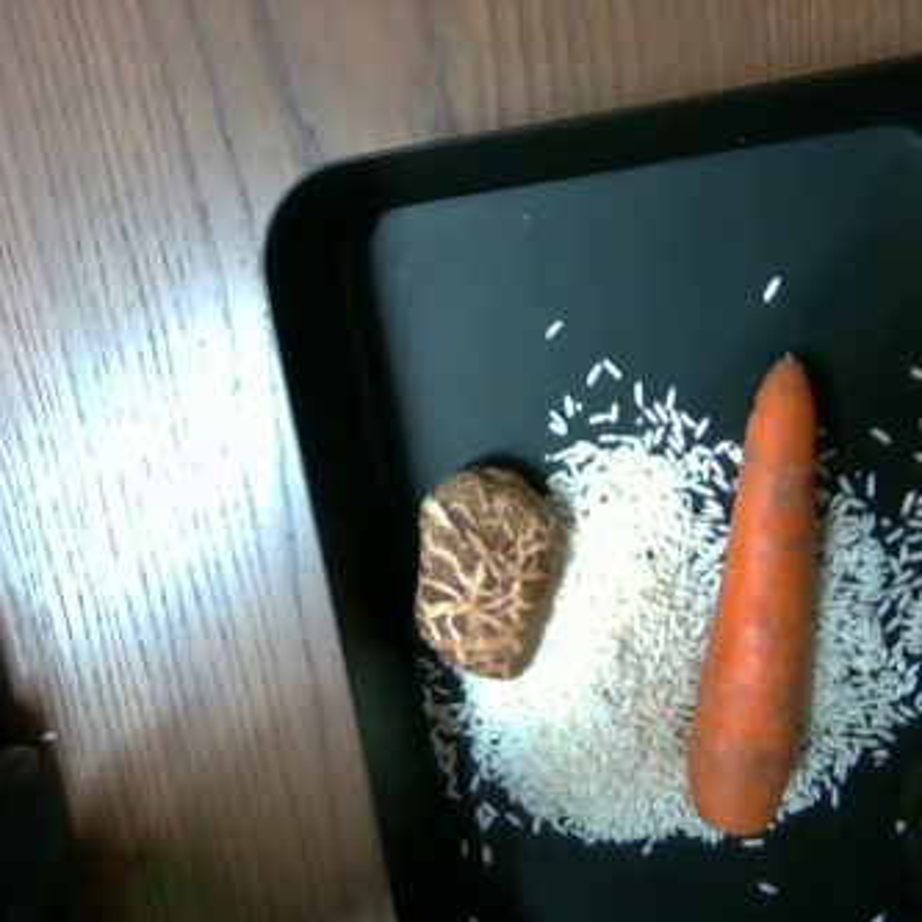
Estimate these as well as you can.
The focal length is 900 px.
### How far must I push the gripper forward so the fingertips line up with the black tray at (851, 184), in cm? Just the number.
17.8

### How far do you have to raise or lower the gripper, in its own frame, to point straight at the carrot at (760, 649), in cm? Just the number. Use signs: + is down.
+8.1

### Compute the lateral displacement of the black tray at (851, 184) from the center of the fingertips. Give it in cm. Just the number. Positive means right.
+9.8

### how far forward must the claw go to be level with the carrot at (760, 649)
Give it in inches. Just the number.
5.2

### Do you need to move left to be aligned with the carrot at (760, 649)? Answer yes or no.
No

